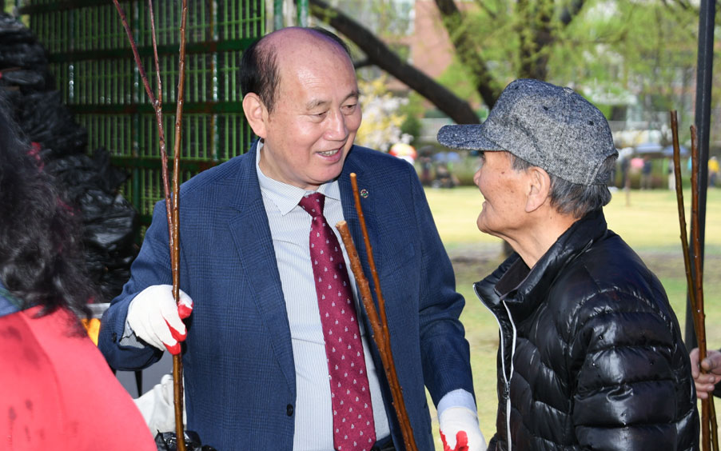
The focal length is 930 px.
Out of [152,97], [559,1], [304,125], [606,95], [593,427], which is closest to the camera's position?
[593,427]

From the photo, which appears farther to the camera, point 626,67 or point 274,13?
point 626,67

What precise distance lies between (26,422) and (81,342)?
188mm

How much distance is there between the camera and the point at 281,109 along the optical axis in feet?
8.47

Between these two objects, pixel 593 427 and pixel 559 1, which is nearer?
pixel 593 427

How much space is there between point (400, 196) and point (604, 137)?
0.83m

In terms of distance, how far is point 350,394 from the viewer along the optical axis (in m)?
2.42

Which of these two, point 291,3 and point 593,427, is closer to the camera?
point 593,427

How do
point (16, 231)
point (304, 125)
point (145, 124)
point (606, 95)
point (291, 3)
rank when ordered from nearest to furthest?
point (16, 231) < point (304, 125) < point (291, 3) < point (145, 124) < point (606, 95)

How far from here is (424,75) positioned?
13.7 metres

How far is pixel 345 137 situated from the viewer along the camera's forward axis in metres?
2.57

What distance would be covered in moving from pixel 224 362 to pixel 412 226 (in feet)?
2.20

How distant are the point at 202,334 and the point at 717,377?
4.96 ft

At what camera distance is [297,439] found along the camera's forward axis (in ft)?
7.94

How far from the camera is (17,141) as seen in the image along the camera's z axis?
138 cm

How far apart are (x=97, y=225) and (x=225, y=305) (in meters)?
2.52

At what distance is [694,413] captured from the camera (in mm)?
1903

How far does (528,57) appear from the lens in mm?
13902

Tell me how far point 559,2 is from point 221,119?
1047 centimetres

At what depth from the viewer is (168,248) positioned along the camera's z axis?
2.57 metres

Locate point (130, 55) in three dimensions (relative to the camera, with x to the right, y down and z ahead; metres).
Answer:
(-1.35, -1.00, 5.48)

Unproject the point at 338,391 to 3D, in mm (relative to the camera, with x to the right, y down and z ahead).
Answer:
(-58, 434, 2424)

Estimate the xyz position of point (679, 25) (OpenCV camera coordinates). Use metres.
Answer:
(4.85, -3.04, 14.09)
